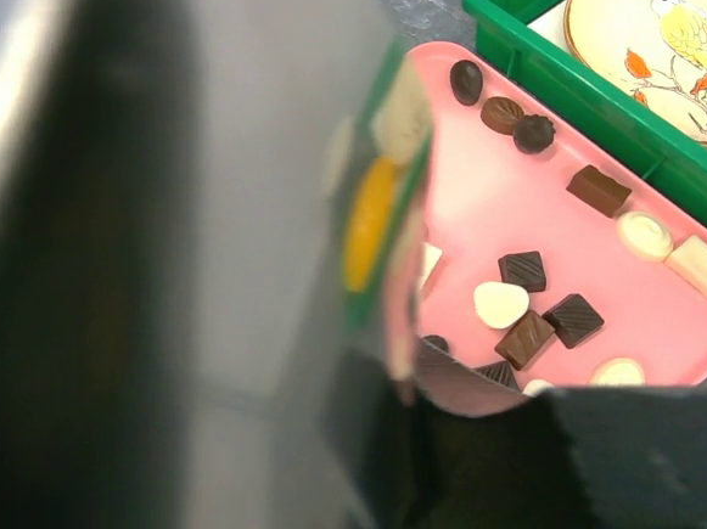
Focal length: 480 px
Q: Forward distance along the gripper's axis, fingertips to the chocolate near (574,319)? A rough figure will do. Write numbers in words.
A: Seven centimetres
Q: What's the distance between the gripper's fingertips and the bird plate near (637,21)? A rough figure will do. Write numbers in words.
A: Thirty-seven centimetres
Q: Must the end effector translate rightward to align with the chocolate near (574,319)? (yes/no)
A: Yes
